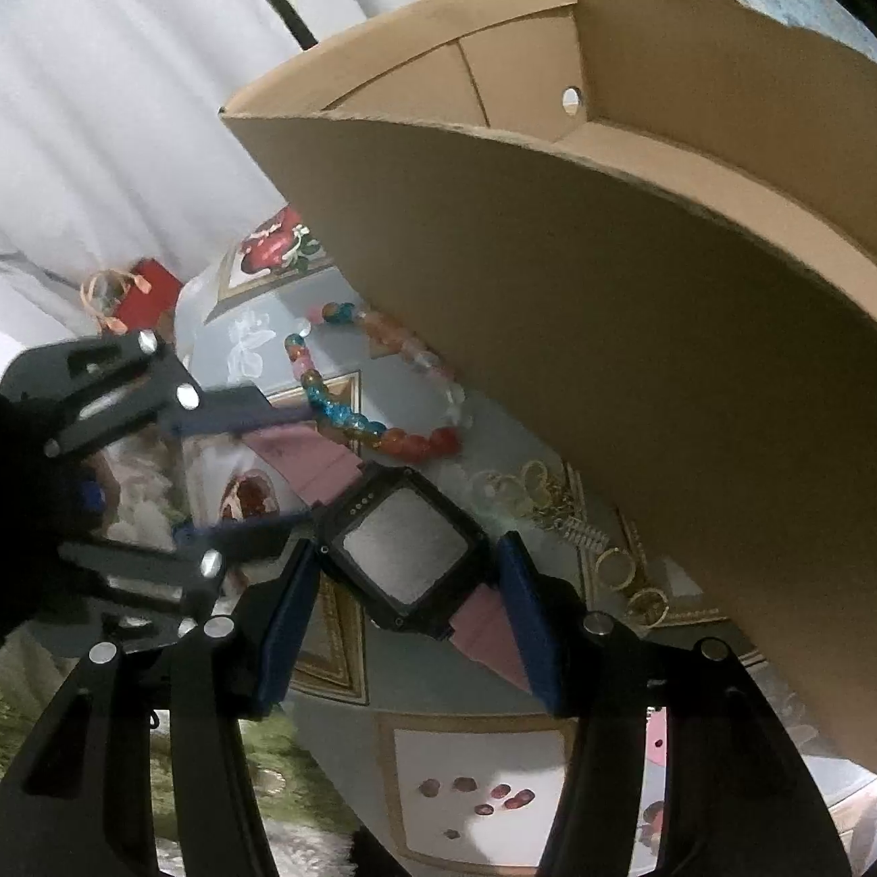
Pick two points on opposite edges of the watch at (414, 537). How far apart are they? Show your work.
True size ≈ 3.8 cm
Edge pixels: (354, 590), (454, 504)
Size in pixels = √((454 − 354)² + (590 − 504)²) = 132 px
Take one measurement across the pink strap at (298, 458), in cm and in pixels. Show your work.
True size ≈ 1.9 cm
Edge pixels: (282, 475), (322, 435)
Size in pixels = √((322 − 282)² + (475 − 435)²) = 57 px
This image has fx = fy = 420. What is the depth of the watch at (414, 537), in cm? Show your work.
Distance = focal length × true size / size in pixels = 420 × 3.8 / 132 = 12.1 cm
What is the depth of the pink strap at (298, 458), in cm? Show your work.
Distance = focal length × true size / size in pixels = 420 × 1.9 / 57 = 14.0 cm
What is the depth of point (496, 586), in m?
0.109
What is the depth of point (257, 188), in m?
1.030
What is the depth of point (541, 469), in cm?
12.5
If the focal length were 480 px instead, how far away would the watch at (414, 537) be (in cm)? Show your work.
Distance = focal length × true size / size in pixels = 480 × 3.8 / 132 = 13.8 cm
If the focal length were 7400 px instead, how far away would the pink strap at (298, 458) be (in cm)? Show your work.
Distance = focal length × true size / size in pixels = 7400 × 1.9 / 57 = 246.7 cm
